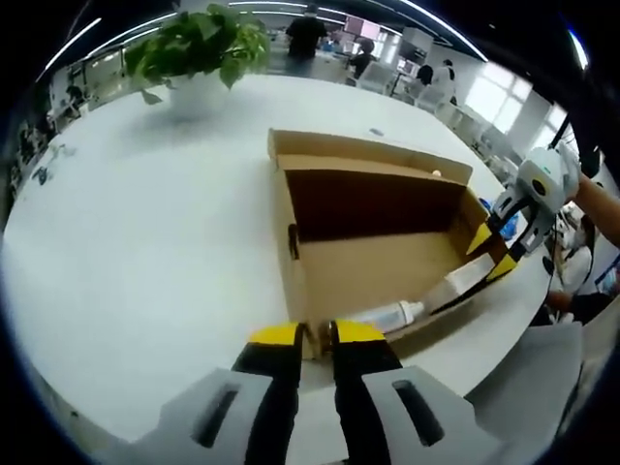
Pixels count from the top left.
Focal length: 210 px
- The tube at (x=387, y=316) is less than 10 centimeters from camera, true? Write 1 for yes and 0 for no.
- 0
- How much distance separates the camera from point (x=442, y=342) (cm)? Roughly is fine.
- 19 centimeters
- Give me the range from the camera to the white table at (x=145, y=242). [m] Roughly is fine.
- 0.19 meters
